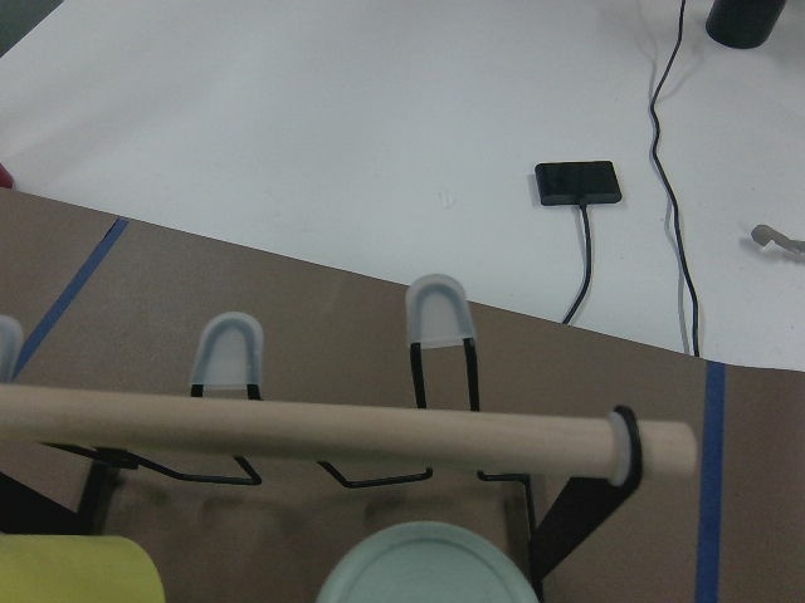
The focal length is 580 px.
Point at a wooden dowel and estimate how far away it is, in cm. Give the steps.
Location: (138, 421)
Edges: (306, 459), (309, 404)
Size in the image = sqrt((309 - 306)^2 + (459 - 404)^2) = 55 px
Real size ≈ 1.3 cm
Depth = focal length * real size / size in the image = 580 * 1.3 / 55 = 13.7 cm
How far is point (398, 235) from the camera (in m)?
0.531
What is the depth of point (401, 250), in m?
0.522
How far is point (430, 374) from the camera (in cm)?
34.2
